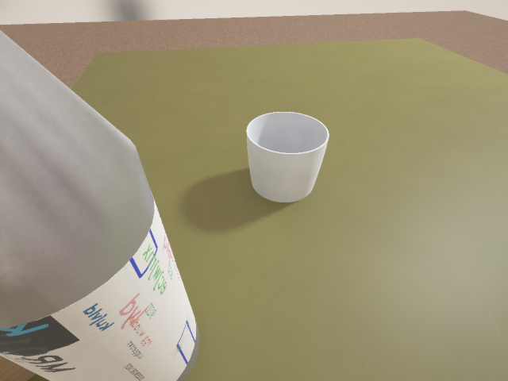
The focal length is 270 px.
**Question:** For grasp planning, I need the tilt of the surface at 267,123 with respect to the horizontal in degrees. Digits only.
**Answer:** 88

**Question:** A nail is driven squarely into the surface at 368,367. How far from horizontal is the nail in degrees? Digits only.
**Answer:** 90

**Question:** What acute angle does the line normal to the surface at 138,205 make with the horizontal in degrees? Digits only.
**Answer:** 0

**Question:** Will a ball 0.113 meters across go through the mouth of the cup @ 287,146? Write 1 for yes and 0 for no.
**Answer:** 0

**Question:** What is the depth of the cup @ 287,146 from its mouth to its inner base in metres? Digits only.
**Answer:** 0.060

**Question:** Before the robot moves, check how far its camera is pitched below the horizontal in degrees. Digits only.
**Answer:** 43

